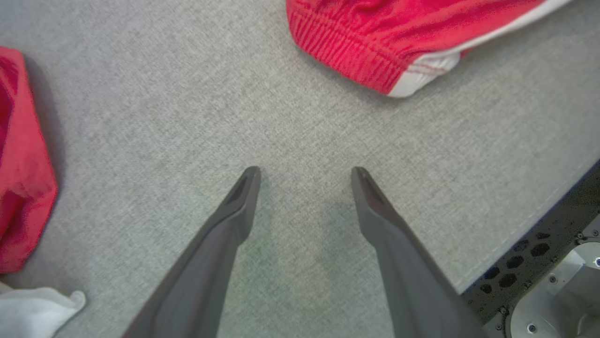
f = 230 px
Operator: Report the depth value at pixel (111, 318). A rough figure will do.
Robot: Looks like 4 inches.
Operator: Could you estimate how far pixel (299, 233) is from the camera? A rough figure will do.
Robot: Depth: 4 inches.
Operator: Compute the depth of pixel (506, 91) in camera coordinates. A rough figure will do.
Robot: I'd say 4 inches.
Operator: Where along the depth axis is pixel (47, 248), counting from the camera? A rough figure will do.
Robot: 5 inches or so.
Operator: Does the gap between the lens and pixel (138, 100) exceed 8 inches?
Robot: no
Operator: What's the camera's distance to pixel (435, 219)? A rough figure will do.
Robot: 4 inches, roughly.
